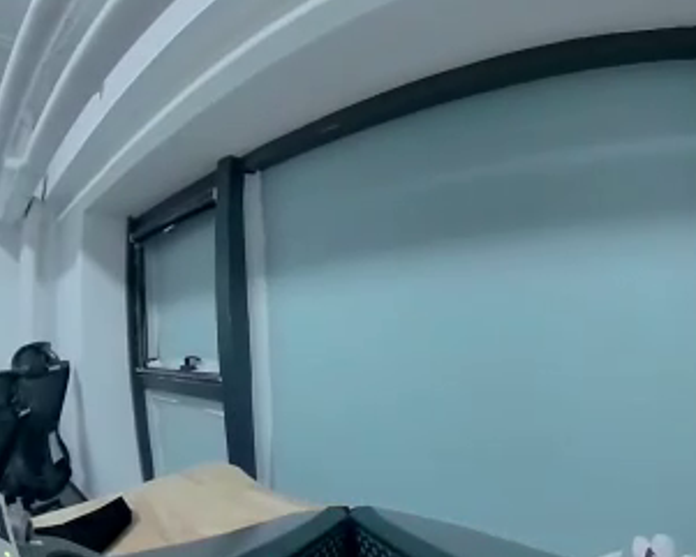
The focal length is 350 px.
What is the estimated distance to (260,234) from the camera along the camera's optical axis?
1.269 m

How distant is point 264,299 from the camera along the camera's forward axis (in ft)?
4.056

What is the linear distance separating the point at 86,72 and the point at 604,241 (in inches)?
59.84

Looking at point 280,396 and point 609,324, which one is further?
point 280,396

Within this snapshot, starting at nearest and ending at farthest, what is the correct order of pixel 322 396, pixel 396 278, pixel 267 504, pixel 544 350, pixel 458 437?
pixel 267 504, pixel 544 350, pixel 458 437, pixel 396 278, pixel 322 396

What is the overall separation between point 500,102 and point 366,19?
39.0 cm

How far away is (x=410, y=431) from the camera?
2.870 feet

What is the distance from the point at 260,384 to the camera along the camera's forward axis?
1.205 metres

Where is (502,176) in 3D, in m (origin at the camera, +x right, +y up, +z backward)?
(0.374, 0.258, -0.814)

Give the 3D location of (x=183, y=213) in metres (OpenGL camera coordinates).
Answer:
(-0.704, 0.293, -1.451)

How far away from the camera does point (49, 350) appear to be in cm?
144.0

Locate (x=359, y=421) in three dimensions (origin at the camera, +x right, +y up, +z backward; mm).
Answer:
(33, -422, -968)

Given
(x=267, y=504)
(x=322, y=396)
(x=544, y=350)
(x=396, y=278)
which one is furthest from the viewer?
(x=322, y=396)

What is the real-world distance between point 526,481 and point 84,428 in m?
2.029

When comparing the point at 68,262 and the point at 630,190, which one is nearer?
the point at 630,190

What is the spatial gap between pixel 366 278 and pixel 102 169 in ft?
4.818

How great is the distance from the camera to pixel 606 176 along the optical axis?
676 millimetres

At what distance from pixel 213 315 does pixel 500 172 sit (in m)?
1.166

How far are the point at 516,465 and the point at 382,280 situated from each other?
599 millimetres

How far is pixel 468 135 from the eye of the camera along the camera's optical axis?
0.873m

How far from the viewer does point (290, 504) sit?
601 mm

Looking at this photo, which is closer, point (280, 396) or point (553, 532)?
point (553, 532)

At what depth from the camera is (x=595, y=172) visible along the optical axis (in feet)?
2.267
